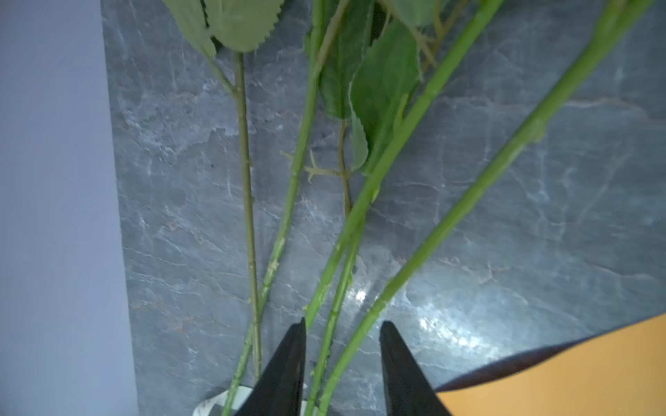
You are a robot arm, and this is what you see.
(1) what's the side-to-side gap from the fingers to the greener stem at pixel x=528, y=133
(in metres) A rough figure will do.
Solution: Right by 0.07 metres
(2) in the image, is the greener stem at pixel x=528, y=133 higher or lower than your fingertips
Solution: Higher
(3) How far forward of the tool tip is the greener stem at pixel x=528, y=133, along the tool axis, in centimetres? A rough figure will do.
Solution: Roughly 3 centimetres
